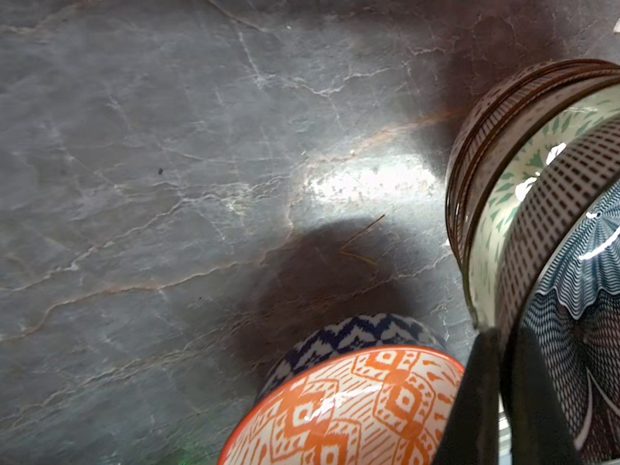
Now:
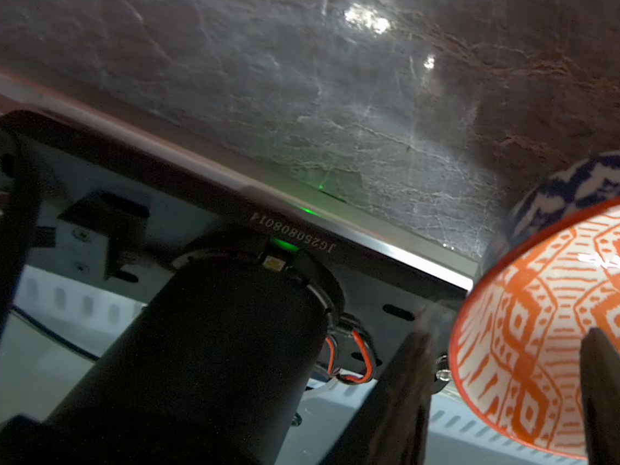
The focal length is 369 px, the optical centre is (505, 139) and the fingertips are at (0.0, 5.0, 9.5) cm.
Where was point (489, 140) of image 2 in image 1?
[243, 374]
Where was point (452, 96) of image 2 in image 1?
[198, 373]
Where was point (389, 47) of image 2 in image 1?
[133, 384]
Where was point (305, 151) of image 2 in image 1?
out of view
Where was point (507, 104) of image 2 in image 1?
[234, 353]
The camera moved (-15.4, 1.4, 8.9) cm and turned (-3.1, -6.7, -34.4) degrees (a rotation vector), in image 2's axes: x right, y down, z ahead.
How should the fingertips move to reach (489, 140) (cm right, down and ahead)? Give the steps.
Match in image 1: (243, 374)
Lens distortion: small
Without the rotation = (243, 374) rotated by (3.1, 6.7, 34.4) degrees = (235, 174)
Disparity in x = 235 - 489 = -254 px
Pixels from centre = 235 - 505 = -270 px
Depth = (focal length × move right - pixels from centre × move ahead) / disparity = (369 × (-15.4) - (-270) × 8.9) / (-254) = (-5682.6 - (-2403)) / (-254) = -3279.6 / (-254) = 12.9 cm
Right of the camera = (x - centre x) × depth / focal length = (489 - 505) × 12.9 / 369 = -0.6 cm
Down from the camera = (y - centre y) × depth / focal length = (140 - 139) × 12.9 / 369 = 0.0 cm
From the fingertips = (right, down, depth) - fingertips = (-0.6, 0.0, 12.9) - (0.0, 5.0, 9.5) = (-0.6, -5.0, 3.4) cm
If I closed now, would that point be between the fingertips? no
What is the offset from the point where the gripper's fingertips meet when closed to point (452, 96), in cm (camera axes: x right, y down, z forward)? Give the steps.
Match in image 1: (198, 373)
Lens distortion: small
Without the rotation = (198, 373) rotated by (3.1, 6.7, 34.4) degrees = (206, 150)
Disparity in x = 206 - 452 = -246 px
Pixels from centre = 206 - 505 = -299 px
Depth = (focal length × move right - pixels from centre × move ahead) / disparity = (369 × (-15.4) - (-299) × 8.9) / (-246) = (-5682.6 - (-2661.1)) / (-246) = -3021.5 / (-246) = 12.3 cm
Right of the camera = (x - centre x) × depth / focal length = (452 - 505) × 12.3 / 369 = -1.8 cm
Down from the camera = (y - centre y) × depth / focal length = (96 - 139) × 12.3 / 369 = -1.4 cm
From the fingertips = (right, down, depth) - fingertips = (-1.8, -1.4, 12.3) - (0.0, 5.0, 9.5) = (-1.8, -6.4, 2.8) cm
If I closed now, would that point be between the fingertips? no
